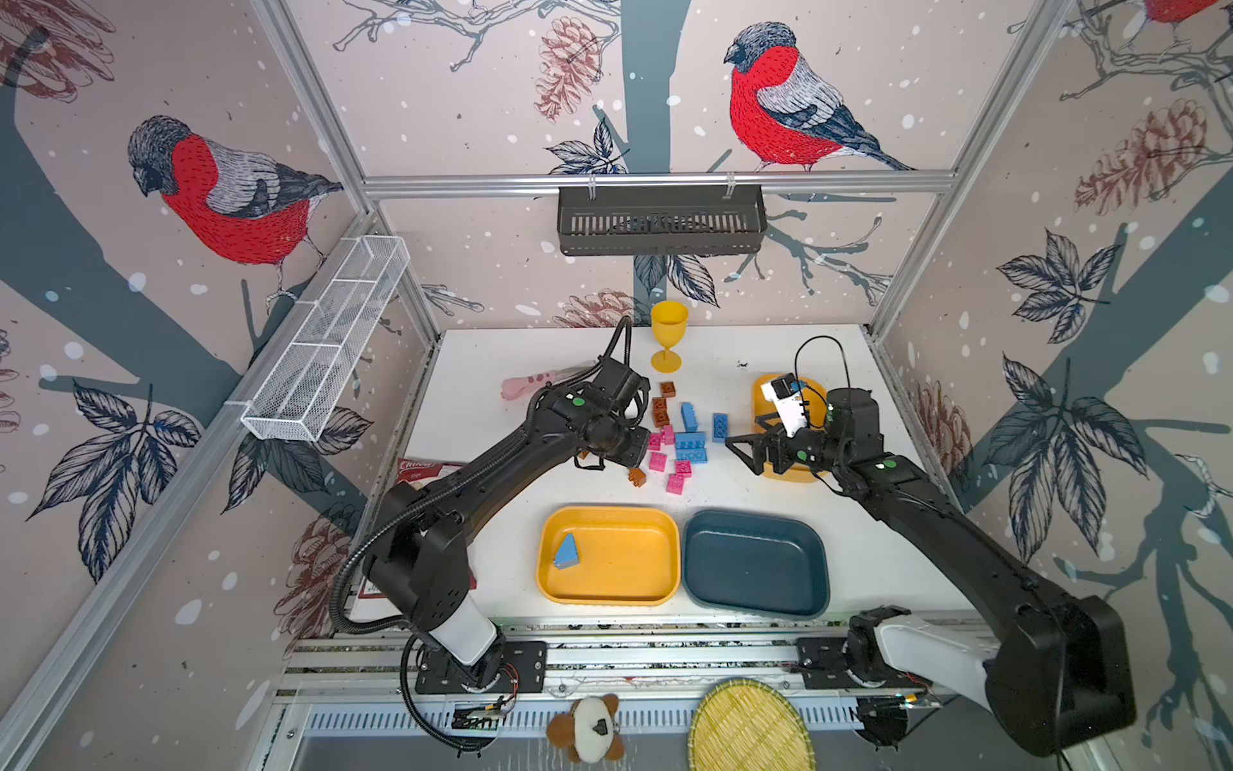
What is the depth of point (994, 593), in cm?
44.5
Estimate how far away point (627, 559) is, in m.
0.853
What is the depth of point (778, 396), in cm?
72.9
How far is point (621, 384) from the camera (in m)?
0.664
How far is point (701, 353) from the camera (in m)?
1.204
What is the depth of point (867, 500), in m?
0.602
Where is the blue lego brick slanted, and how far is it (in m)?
(567, 556), 0.844 m
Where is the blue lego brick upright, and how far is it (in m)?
(690, 415), 1.056 m
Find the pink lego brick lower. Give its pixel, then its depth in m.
(657, 461), 0.976 m
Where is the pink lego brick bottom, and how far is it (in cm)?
(674, 485), 94.3 cm
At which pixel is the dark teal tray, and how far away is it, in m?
(743, 563), 0.846 m
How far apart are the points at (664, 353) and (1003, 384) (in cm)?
67.4
